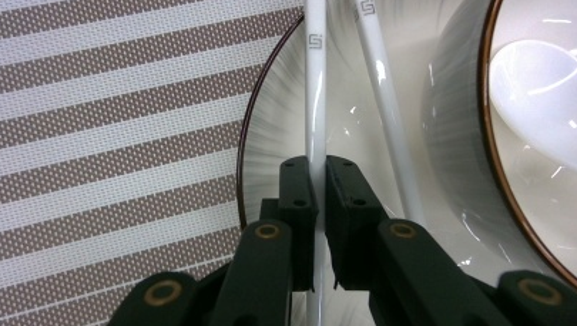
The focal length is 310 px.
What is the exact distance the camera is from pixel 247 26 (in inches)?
5.49

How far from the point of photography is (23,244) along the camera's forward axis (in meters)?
0.129

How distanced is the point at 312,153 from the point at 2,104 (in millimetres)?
133

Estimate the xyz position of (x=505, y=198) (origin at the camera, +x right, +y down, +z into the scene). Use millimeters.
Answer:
(48, 8, 68)

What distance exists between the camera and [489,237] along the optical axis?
85 millimetres

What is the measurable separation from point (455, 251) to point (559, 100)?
0.238 feet

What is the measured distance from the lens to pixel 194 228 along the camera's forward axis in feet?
0.441

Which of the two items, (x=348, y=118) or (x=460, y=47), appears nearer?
(x=460, y=47)

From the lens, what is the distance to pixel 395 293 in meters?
0.065

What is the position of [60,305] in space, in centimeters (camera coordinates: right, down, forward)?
(-9.5, 5.9, 12.9)

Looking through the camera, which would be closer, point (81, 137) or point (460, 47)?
point (460, 47)

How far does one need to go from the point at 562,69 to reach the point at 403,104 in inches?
2.26

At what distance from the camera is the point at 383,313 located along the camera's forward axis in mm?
68

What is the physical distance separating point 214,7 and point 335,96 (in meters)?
0.067

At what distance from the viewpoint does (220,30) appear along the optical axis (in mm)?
138

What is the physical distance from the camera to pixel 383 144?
0.451ft

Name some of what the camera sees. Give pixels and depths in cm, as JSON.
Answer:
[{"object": "brown-rimmed bowl", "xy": [462, 134], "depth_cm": 7.6}, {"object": "white chopstick", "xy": [315, 98], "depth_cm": 8.9}, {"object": "plate", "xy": [275, 134], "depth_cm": 12.0}]
